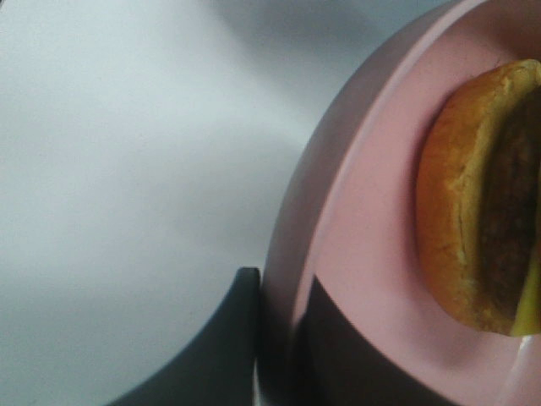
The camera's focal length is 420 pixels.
the spot at column 35, row 137 vs the spot at column 188, row 68, which is further away
spot at column 188, row 68

I'm wondering how far the spot at column 35, row 137 is from the spot at column 456, row 120. Give it in centimeters. Leave out the unit.
19.9

Given the spot at column 456, row 120 and the spot at column 14, row 368, return the one closer to the camera.
spot at column 456, row 120

